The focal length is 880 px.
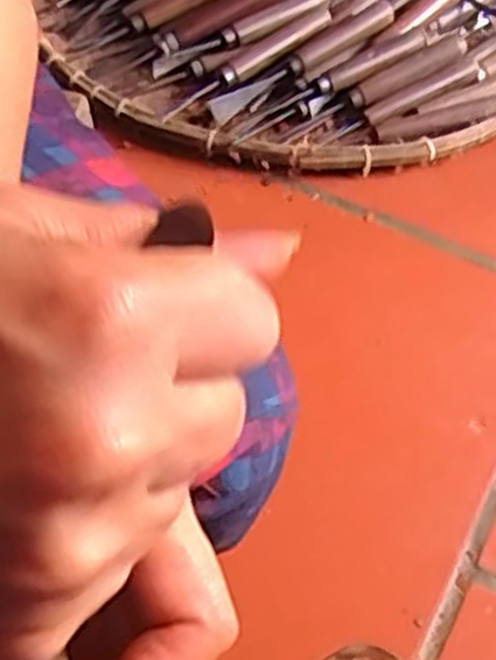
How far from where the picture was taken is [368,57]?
696mm

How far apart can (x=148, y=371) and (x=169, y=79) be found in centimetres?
62.0

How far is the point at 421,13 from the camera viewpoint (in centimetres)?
74.9

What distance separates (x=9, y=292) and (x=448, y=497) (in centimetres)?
41.9

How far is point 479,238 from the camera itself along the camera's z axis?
663mm

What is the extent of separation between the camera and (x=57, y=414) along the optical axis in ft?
0.43

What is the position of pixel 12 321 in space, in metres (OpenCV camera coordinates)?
(-0.036, -0.001, 0.134)

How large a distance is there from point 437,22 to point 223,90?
0.21 meters

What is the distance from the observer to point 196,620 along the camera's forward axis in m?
0.19

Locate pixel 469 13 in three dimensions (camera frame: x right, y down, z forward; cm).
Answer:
(19.5, -27.9, 77.5)

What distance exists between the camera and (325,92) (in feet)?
2.26

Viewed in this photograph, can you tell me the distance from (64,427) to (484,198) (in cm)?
60.9

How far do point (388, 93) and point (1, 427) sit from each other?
618mm

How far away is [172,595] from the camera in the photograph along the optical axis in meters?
0.19

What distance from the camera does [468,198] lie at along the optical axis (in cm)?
68.8

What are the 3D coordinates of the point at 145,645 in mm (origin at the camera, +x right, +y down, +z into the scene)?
(-22, 68, 187)

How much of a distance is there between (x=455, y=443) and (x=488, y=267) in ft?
0.52

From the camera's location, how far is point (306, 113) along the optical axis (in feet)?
2.27
